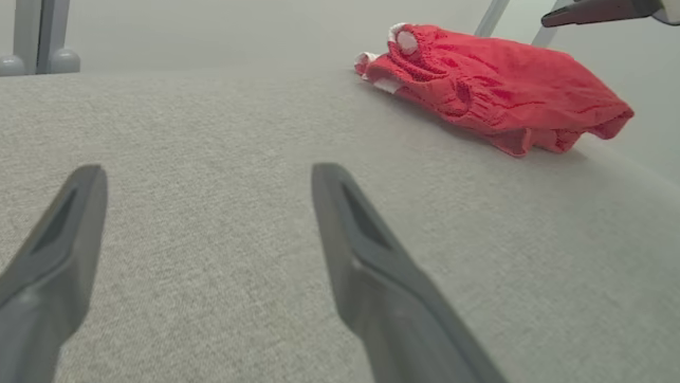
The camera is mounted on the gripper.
What is the direct line distance between the spot at (x=558, y=72) and the spot at (x=385, y=272)? Answer in millimeters. Reply in plain English.

It comes to 443 mm.

Relative to the camera, is the spot at (x=287, y=247) farther off than the spot at (x=117, y=283)? Write 1 for yes and 0 for no.

1

From where this photo was taken, how far away is the spot at (x=221, y=164)? Answer in millimeters. Reply in plain English.

About 264 mm from the camera.

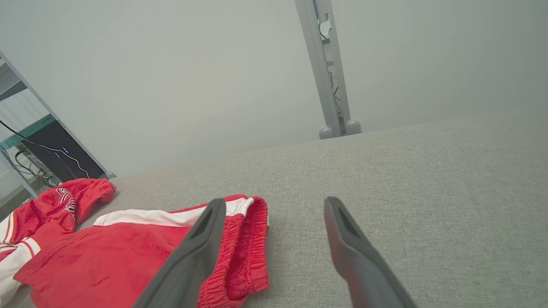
What is the direct line distance between the spot at (x=394, y=124) and the spot at (x=369, y=110)? Answer in millimeters. Reply in plain English.

It comes to 78 mm.

Relative to the camera, is the spot at (x=489, y=264) farther off than the spot at (x=139, y=157)? Write 1 for yes and 0 for no.

0

From where this photo was taken, how far away is the spot at (x=394, y=124)? Answer in millimeters. Reply in plain English.

About 658 mm from the camera.

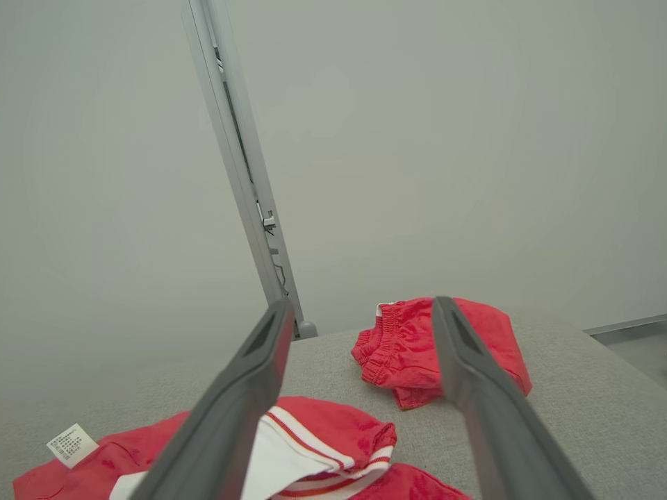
What is the direct line distance between the spot at (x=597, y=180) and the spot at (x=301, y=246)? Answer in millimeters. Reply in plain English.

It comes to 653 mm.

From where this photo was taken, how far away is the spot at (x=640, y=342)? Answer in millimeters. Reply in plain English.

About 823 mm from the camera.

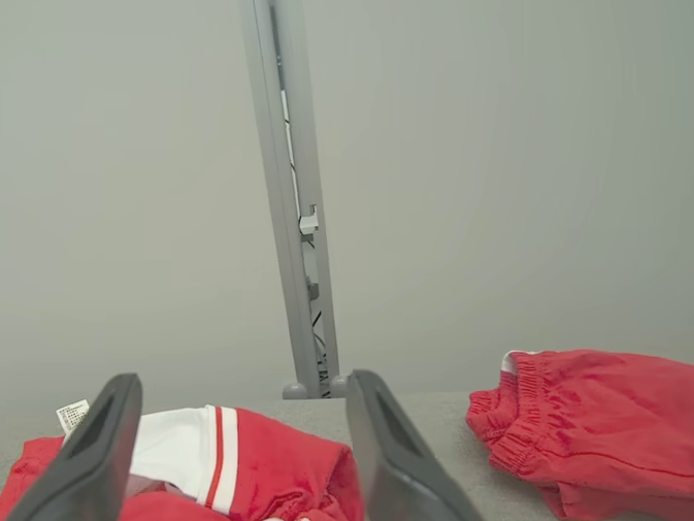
What is the direct line distance between the spot at (x=225, y=468) and the spot at (x=630, y=69)? Answer in millimeters. Reply in plain English.

It comes to 662 mm.

From where this photo was taken, how far away is the spot at (x=263, y=443)? Answer in millimeters. Reply in plain English.

About 247 mm from the camera.

